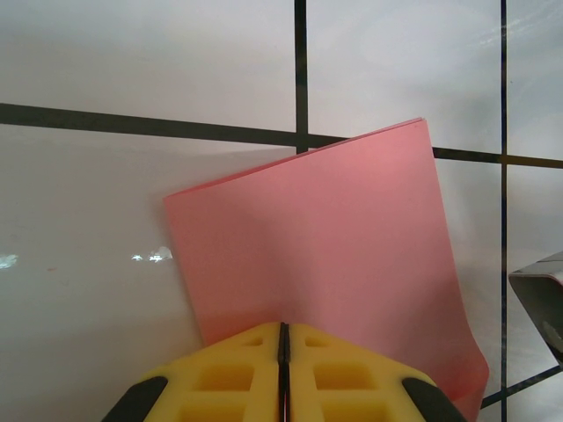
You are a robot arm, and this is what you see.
**Work out how far the paper near (325, 237) is from the camera's viewpoint. Use inches. Number only.**
4.0

**Need depth of the spot at pixel (128, 245) from the camera. Use inches. Number only.**
3.1

**Give the depth of the spot at pixel (462, 254) relative to the camera. Use inches. Number only.**
5.2

**Estimate the camera's range to the spot at pixel (180, 157). Use inches. Number only.**
3.3

**Estimate, in the real 3D scene, the distance from the paper near (325, 237) to the spot at pixel (395, 218). Use inches. Number only.**
1.1

**Checking: how far is the spot at pixel (132, 277) from my camera right now? Use inches. Number only.**
3.1

